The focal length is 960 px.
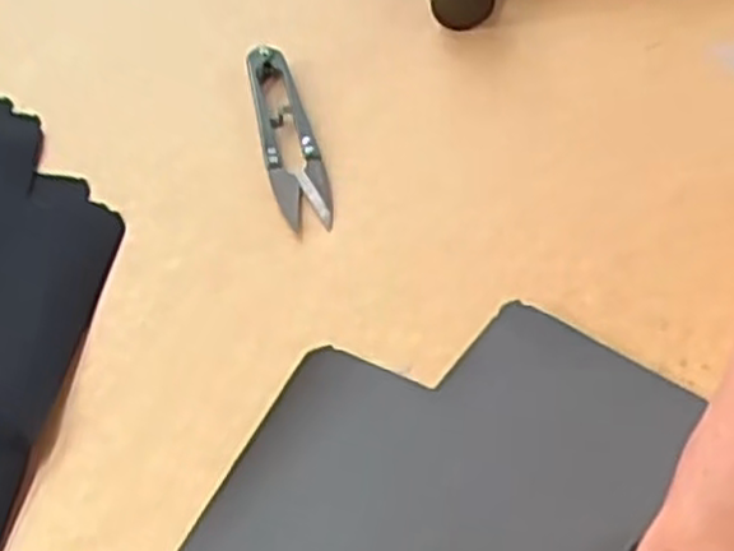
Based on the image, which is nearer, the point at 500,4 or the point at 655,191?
the point at 655,191

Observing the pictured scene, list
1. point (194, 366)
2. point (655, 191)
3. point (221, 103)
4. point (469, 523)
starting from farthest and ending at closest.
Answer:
point (221, 103) → point (655, 191) → point (194, 366) → point (469, 523)

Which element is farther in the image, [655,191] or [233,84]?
[233,84]

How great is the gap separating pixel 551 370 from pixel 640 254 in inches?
2.52

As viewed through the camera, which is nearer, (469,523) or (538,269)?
(469,523)

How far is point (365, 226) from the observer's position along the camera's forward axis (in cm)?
37.5

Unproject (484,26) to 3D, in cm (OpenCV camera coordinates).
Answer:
(5.4, -11.4, 43.9)

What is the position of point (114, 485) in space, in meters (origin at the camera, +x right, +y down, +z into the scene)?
(-0.083, 0.069, 0.311)

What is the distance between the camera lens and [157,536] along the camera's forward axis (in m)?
0.299

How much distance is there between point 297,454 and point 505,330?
0.084m

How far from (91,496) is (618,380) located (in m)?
0.178

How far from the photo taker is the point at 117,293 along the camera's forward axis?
1.182 feet

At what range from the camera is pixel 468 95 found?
411 millimetres

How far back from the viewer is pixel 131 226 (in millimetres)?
381

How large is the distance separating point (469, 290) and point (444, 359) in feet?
0.105

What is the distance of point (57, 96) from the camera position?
1.387 feet

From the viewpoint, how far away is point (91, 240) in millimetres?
377

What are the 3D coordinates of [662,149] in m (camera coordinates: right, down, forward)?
(0.117, -0.050, 0.384)

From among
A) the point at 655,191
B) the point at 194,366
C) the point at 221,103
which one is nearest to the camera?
the point at 194,366

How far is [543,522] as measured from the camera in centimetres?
29.5

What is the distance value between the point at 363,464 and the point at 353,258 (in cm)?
8.6

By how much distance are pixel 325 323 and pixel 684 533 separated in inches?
5.74

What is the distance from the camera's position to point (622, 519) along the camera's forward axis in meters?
0.290
